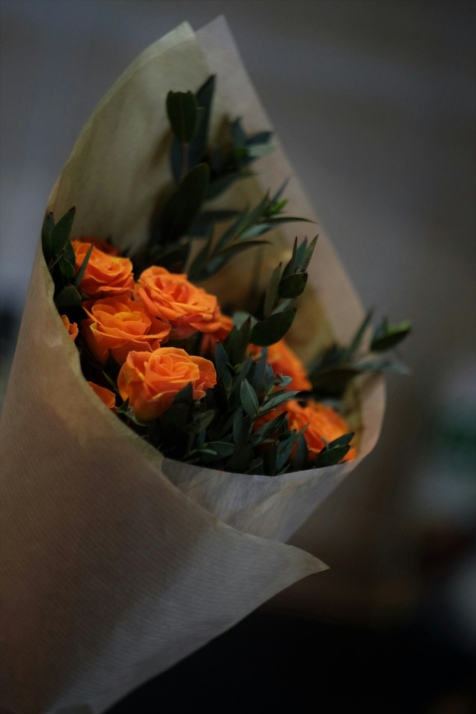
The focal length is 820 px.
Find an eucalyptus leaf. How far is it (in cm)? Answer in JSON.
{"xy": [203, 123], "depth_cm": 50.7}
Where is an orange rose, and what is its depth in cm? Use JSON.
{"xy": [162, 379], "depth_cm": 36.0}
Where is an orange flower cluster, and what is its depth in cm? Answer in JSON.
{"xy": [162, 321], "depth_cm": 40.8}
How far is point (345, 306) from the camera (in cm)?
55.7
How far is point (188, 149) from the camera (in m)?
0.508
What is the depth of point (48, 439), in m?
0.373
